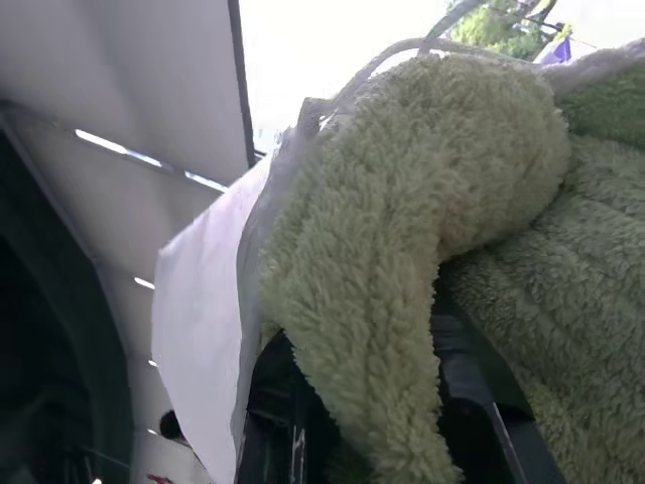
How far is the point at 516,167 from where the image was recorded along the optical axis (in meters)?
0.074

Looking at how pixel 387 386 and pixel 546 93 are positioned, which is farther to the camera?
pixel 546 93

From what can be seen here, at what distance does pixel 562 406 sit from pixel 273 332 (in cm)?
5.6

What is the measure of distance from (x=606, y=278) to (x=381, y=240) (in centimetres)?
4.7

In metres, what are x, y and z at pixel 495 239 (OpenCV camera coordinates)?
(0.038, -0.001, 0.083)

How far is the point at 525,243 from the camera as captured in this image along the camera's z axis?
85 millimetres

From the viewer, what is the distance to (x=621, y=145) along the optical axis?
0.094m

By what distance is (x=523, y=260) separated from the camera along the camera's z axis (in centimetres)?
8.3

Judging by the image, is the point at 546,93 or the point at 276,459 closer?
the point at 276,459

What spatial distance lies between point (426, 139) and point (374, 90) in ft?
0.044

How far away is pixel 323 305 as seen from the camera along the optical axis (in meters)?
0.060

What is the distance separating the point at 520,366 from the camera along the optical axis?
0.256ft

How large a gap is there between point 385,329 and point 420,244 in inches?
0.58

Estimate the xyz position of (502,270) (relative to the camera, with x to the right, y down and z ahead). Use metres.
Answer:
(0.040, 0.006, 0.084)

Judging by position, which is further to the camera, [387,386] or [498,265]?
[498,265]

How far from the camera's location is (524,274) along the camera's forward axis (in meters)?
0.082

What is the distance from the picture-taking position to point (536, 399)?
2.97 inches

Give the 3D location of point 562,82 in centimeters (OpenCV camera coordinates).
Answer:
(6.2, -4.0, 9.8)

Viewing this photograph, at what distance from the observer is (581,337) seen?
7.4 centimetres

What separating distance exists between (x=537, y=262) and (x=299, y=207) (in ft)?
0.167
